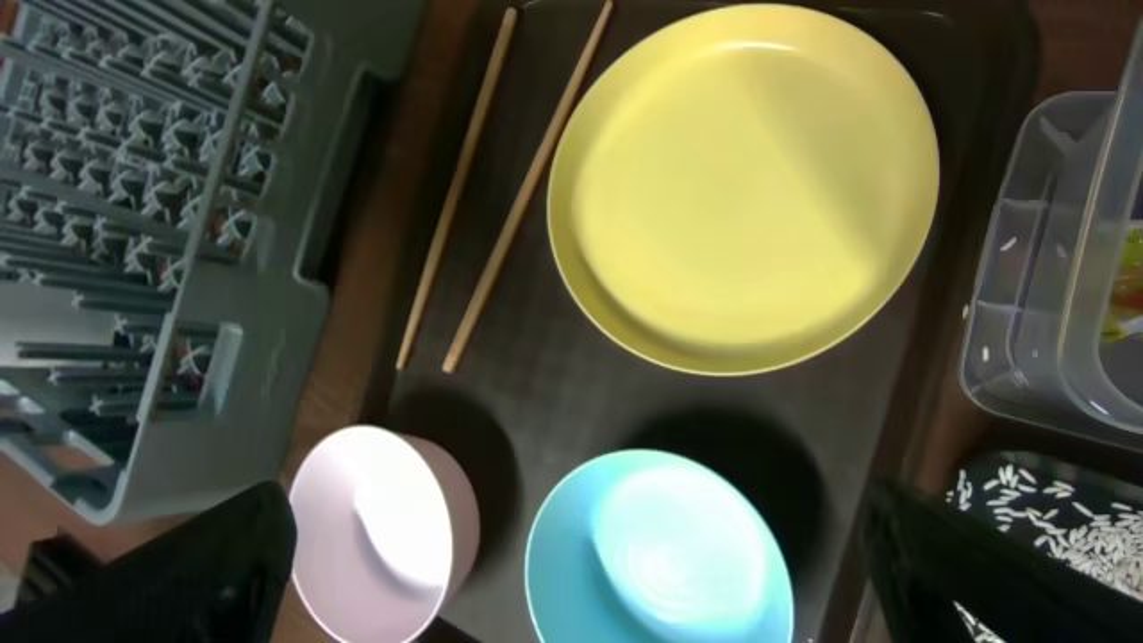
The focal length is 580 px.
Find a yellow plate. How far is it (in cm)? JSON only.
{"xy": [747, 167], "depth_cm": 29.6}
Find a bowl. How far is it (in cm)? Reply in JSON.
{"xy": [652, 556], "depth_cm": 29.6}
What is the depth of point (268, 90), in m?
0.336
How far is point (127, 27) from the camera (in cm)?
52.4
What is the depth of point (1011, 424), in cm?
24.0
